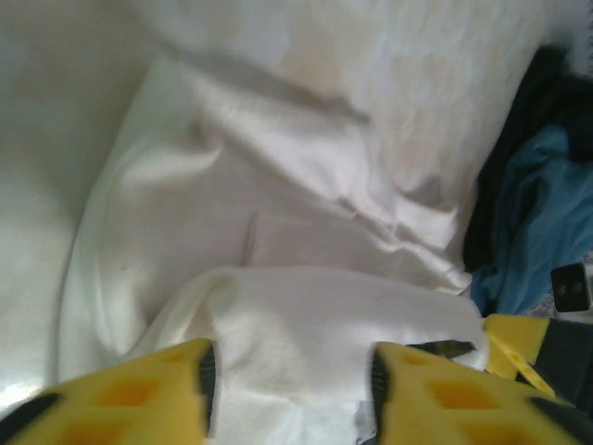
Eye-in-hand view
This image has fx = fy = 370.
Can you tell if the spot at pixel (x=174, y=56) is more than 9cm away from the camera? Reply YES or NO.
YES
